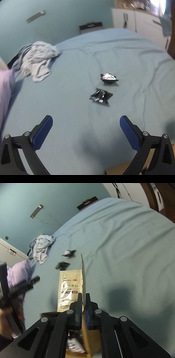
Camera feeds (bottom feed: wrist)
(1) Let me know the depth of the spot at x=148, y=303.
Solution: 5.8 in.
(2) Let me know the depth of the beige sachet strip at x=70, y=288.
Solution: 5.3 in.
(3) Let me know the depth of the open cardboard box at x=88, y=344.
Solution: 4.8 in.
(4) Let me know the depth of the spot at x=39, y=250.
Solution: 23.8 in.
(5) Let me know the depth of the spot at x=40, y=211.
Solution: 43.9 in.
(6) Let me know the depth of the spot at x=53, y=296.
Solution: 13.4 in.
